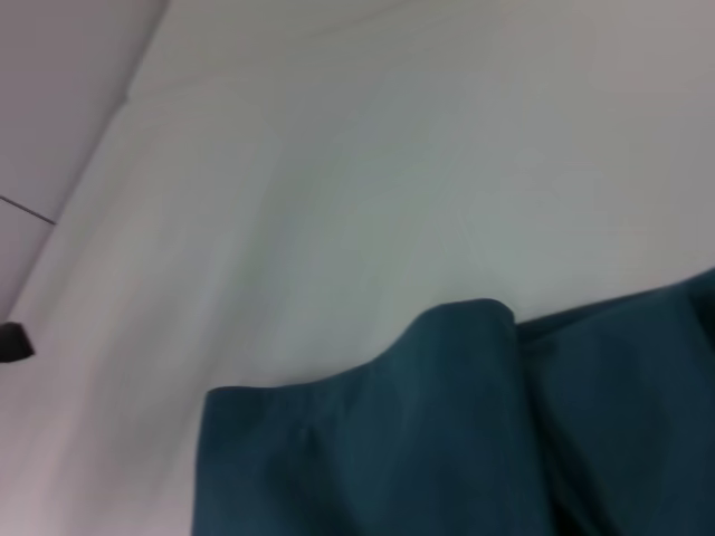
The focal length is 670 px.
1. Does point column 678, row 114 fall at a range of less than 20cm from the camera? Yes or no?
no
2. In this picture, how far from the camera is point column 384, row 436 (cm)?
32.5cm
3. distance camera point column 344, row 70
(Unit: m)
0.525m
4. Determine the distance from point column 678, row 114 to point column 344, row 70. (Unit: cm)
28.4cm
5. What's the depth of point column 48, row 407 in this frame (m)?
0.623m
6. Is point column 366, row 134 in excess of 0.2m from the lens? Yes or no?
yes
